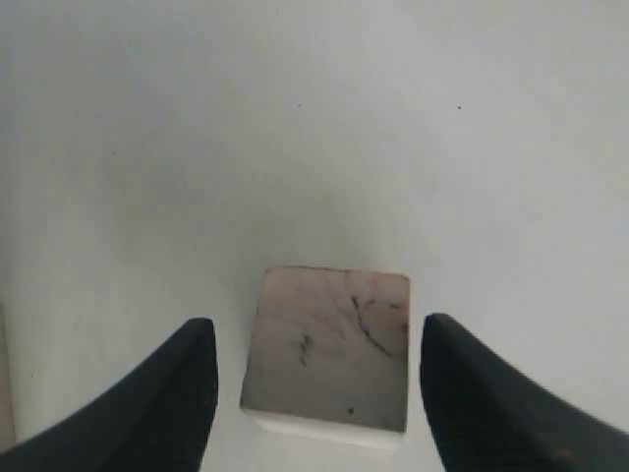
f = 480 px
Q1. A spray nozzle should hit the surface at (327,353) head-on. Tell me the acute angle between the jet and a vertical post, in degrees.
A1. Roughly 2°.

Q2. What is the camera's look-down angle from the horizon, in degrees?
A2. Roughly 60°.

